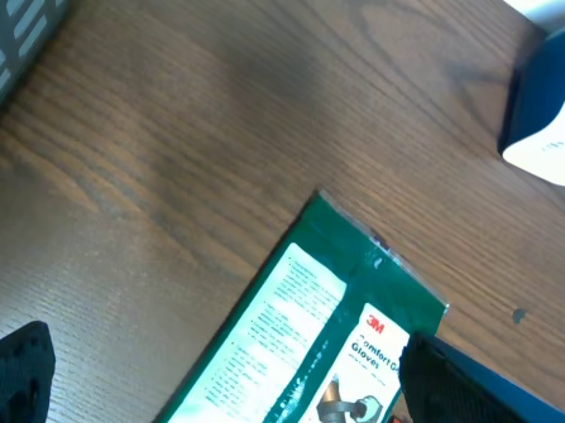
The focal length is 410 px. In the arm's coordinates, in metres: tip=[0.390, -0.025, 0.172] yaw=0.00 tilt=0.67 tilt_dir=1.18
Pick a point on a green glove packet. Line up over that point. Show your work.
Green glove packet: pixel (293, 373)
Going straight down, the gripper lands at: (149, 299)
Gap right in the picture ≈ 0.092 m
Gap up in the picture ≈ -0.046 m
Picture right, in the arm's axes = (cos(yaw), sin(yaw)) = (cos(0.00), sin(0.00)) = (1.000, 0.000)
Picture up, in the arm's axes = (-sin(yaw), cos(yaw)) = (0.000, 1.000)
Move = gap right × picture right + gap up × picture up = 0.092 × (1.000, 0.000) + (-0.046) × (0.000, 1.000) = (0.092, -0.046) m
Goal = tip + move = (0.390, -0.025) + (0.092, -0.046) = (0.482, -0.071) m
Distance to move = √(0.092² + (-0.046)²) = 0.103 m
Lined up to begin with (within 0.02 m)? 0.103 ≥ 0.02, so no
